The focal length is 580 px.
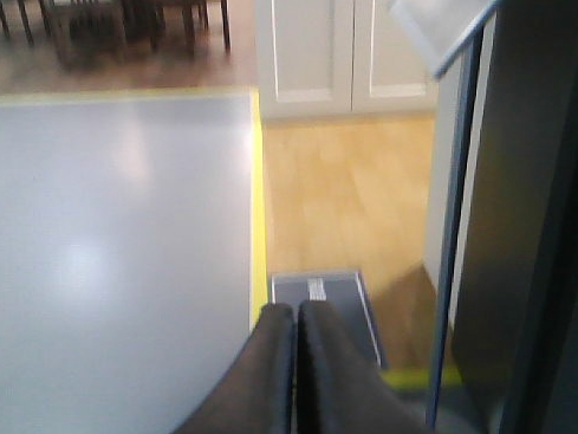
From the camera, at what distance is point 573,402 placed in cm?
34.7

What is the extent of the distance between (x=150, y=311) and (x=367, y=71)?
166.1 centimetres

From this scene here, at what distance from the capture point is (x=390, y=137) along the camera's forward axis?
2.729 meters

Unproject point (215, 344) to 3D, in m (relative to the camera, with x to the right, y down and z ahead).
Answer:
(-0.200, 0.351, 1.612)

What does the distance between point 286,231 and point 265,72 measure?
42.02 inches

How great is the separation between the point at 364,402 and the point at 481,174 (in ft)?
3.924

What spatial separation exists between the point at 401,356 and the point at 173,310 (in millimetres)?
679

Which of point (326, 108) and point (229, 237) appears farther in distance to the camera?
point (326, 108)

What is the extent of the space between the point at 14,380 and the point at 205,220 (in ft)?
2.760

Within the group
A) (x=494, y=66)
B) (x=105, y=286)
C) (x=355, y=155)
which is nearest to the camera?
(x=494, y=66)

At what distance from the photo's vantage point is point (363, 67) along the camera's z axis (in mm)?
2809

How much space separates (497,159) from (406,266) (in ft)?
2.636

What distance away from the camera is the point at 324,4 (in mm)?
2664

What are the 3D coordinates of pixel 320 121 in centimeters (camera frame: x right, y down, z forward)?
(16.5, -49.1, 295.6)

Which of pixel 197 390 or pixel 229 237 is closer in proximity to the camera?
pixel 197 390

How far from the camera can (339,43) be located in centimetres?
275.2

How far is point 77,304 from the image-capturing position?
1.803m

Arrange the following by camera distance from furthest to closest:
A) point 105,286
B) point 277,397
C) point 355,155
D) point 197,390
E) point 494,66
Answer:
1. point 355,155
2. point 105,286
3. point 197,390
4. point 494,66
5. point 277,397

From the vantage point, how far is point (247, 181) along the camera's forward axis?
2.389 m

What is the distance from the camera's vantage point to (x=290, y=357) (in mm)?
97

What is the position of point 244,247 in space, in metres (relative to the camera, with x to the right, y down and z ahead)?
(-0.152, 0.105, 1.991)

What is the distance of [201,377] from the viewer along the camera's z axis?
4.968 feet

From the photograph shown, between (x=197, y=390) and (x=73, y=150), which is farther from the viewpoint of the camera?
(x=73, y=150)
